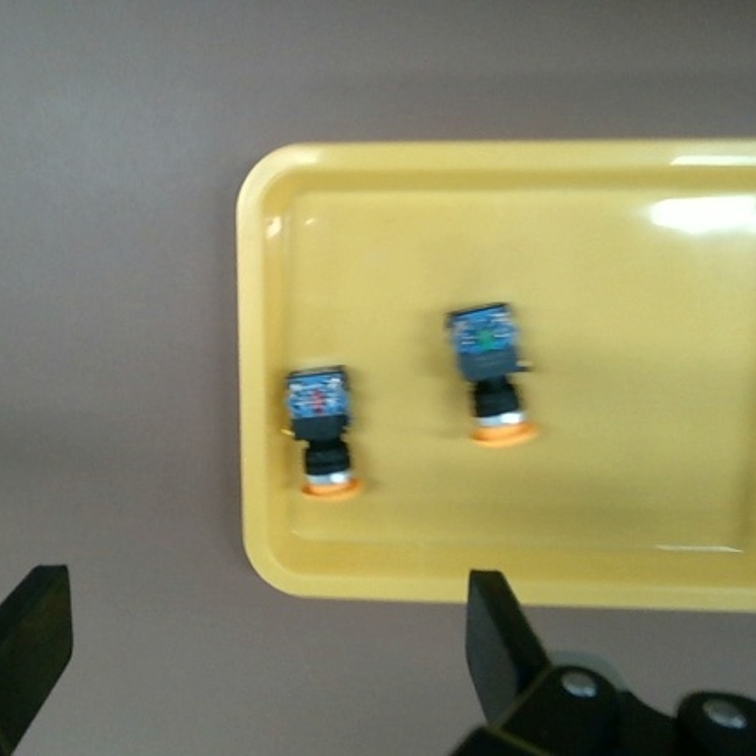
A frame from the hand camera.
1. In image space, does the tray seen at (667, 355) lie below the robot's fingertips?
No.
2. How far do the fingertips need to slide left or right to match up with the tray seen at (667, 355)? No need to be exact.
22 centimeters right.
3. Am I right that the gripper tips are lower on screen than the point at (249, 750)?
No.
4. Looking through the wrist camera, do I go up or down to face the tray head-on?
Up.
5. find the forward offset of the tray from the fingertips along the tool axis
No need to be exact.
Approx. 23 centimeters.
